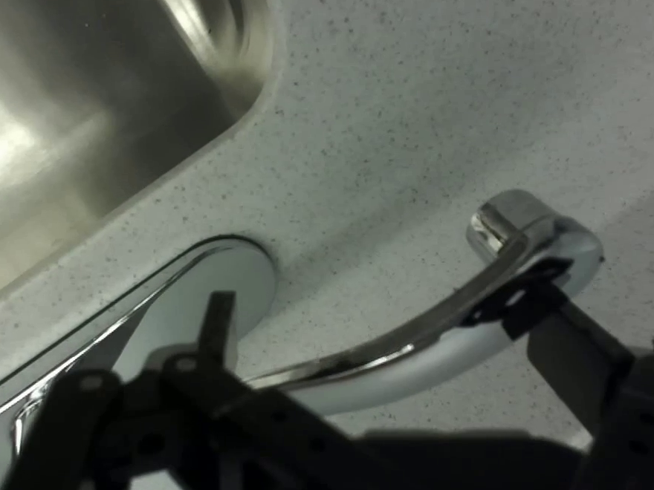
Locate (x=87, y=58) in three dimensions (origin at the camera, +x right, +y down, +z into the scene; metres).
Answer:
(-0.147, -0.115, 0.322)

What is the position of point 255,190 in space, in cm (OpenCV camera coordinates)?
(-3.4, -2.6, 25.4)

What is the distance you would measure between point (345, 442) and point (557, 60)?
267 mm

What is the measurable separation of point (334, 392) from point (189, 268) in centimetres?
10.9

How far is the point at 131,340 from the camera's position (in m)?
0.257

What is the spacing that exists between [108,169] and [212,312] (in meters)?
0.236

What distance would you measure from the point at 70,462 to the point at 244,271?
7.14 inches

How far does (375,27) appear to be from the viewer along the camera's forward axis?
239 millimetres

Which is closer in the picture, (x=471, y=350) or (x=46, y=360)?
(x=471, y=350)

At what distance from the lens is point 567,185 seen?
34.6 centimetres

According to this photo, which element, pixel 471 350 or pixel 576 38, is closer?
pixel 471 350

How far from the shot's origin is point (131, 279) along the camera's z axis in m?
0.249

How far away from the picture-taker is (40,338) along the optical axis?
24.3 centimetres

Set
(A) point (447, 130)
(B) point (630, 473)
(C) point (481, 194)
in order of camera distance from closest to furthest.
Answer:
1. (B) point (630, 473)
2. (A) point (447, 130)
3. (C) point (481, 194)

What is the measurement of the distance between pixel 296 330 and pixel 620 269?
0.206 m

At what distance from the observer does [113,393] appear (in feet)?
0.336

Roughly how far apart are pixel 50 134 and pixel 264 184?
0.171 m

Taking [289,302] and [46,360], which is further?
[289,302]

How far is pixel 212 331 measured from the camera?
0.130 meters

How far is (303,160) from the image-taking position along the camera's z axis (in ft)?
0.843

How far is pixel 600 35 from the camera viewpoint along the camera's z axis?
29.8cm

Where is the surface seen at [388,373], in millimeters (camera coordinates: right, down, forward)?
(18, 39, 167)

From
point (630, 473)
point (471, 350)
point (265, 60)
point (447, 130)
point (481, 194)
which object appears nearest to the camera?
point (630, 473)
